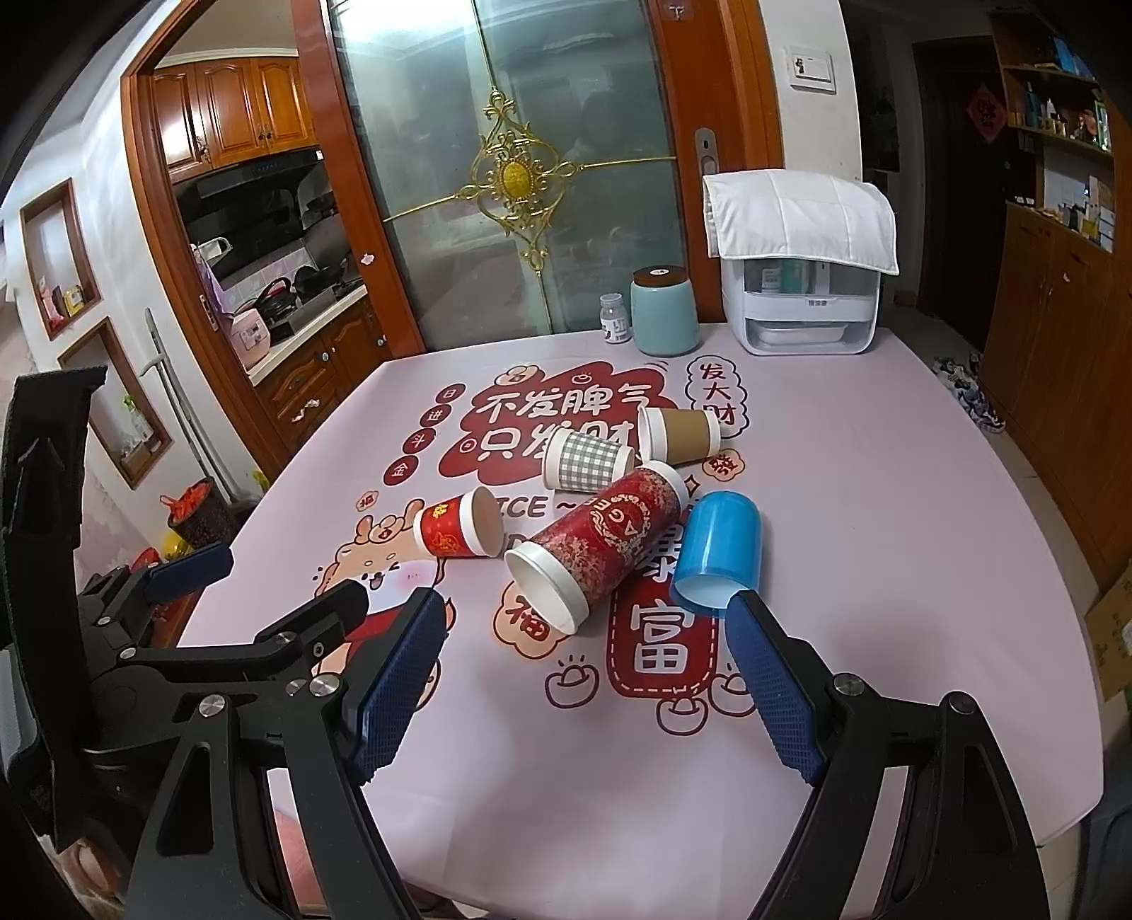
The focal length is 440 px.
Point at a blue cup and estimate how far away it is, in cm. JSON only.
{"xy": [721, 550], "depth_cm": 33.3}
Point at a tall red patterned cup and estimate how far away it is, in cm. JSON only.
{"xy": [567, 567], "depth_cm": 32.7}
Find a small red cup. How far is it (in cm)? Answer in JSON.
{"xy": [465, 525], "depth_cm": 40.6}
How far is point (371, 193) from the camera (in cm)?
67.4
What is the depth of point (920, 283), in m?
2.234
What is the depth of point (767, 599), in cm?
35.6
